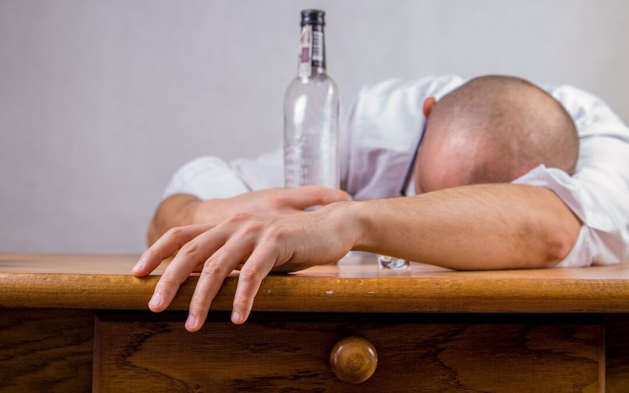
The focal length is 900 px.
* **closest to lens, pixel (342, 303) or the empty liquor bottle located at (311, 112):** pixel (342, 303)
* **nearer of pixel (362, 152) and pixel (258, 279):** pixel (258, 279)
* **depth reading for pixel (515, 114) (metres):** 1.28
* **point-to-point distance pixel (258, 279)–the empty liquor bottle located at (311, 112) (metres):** 0.46
